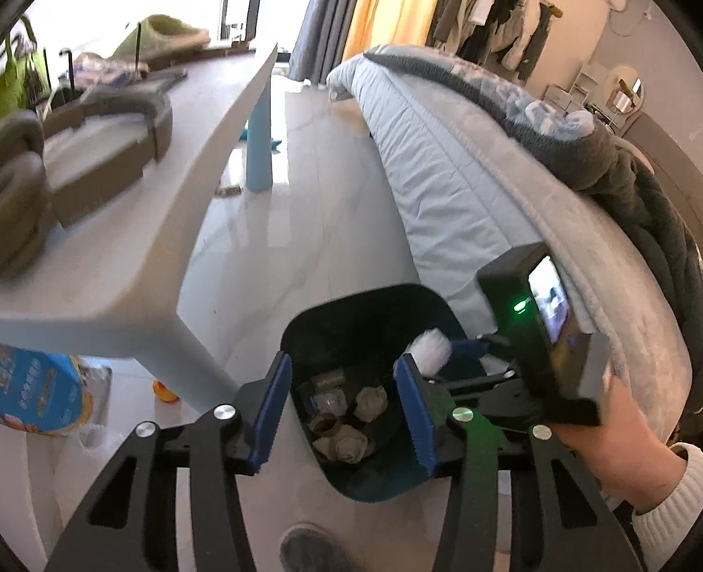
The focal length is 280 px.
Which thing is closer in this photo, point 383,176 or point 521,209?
point 521,209

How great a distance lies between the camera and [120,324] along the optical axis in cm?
9.3

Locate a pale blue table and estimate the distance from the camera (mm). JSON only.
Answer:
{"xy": [172, 241], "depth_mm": 127}

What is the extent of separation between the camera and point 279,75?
150.7 cm

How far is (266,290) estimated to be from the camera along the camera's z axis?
2.032 feet

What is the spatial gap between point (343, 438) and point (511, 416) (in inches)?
14.41

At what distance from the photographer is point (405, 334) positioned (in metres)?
0.42

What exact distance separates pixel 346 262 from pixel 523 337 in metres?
0.60

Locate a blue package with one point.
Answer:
[26, 388]

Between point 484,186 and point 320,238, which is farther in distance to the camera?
point 320,238

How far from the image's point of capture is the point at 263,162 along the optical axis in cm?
73.4

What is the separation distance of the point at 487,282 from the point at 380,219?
2.371 ft

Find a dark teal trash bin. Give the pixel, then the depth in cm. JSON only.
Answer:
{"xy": [369, 314], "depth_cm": 38.4}

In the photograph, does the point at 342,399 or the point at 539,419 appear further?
the point at 342,399

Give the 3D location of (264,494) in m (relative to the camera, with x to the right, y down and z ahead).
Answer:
(-0.155, 0.377, 0.387)

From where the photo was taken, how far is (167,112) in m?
0.13

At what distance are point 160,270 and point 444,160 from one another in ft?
1.46

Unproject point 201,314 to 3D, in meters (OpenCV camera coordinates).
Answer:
(-0.328, 0.063, 0.551)

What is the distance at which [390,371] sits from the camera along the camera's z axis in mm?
506

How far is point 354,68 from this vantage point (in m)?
0.91
